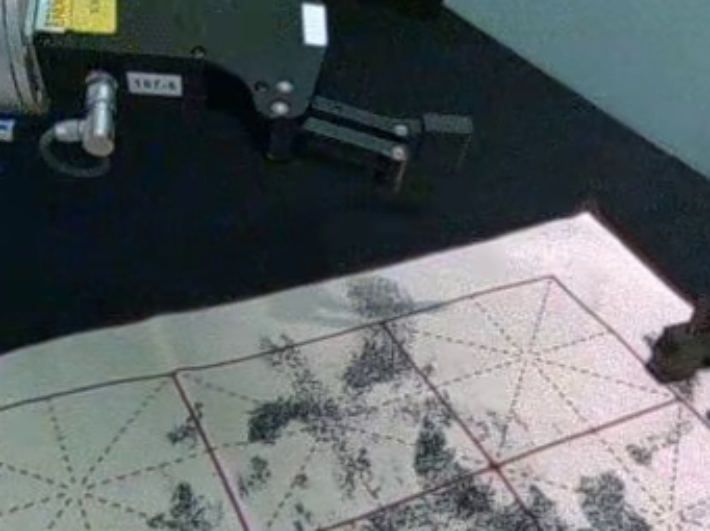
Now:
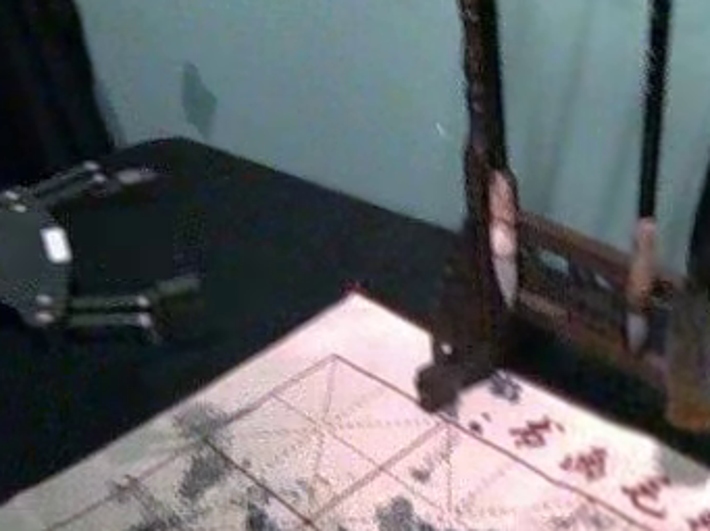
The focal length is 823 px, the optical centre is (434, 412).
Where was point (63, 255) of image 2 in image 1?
[320, 40]
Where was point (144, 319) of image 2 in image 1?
[398, 151]
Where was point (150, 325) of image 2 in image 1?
[402, 161]
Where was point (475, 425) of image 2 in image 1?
out of view
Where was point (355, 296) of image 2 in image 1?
[586, 216]
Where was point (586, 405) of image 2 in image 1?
out of view
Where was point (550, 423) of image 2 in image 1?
out of view
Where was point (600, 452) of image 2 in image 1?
out of view
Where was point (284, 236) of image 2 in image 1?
[509, 122]
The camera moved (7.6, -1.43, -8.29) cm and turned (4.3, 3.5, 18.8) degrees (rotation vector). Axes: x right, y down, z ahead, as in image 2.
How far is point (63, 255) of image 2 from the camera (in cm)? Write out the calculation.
In image 1: (320, 40)
Lens distortion: small
With the camera's turn undone = (320, 40) rotated by (-4.3, -3.5, -18.8) degrees = (170, 169)
Disparity in x = 170 - 63 = 107 px
Pixels from centre = 170 - 434 = -264 px
Depth = (focal length · move right - pixels from centre · move ahead) / disparity = (823 · 7.6 - (-264) · (-8.29)) / 107 = (6254.8 - 2188.56) / 107 = 4066.24 / 107 = 38.0 cm
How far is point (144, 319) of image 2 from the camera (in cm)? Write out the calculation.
In image 1: (398, 151)
Lens distortion: small
With the camera's turn undone = (398, 151) rotated by (-4.3, -3.5, -18.8) degrees = (278, 248)
Disparity in x = 278 - 144 = 134 px
Pixels from centre = 278 - 434 = -156 px
Depth = (focal length · move right - pixels from centre · move ahead) / disparity = (823 · 7.6 - (-156) · (-8.29)) / 134 = (6254.8 - 1293.24) / 134 = 4961.56 / 134 = 37.0 cm
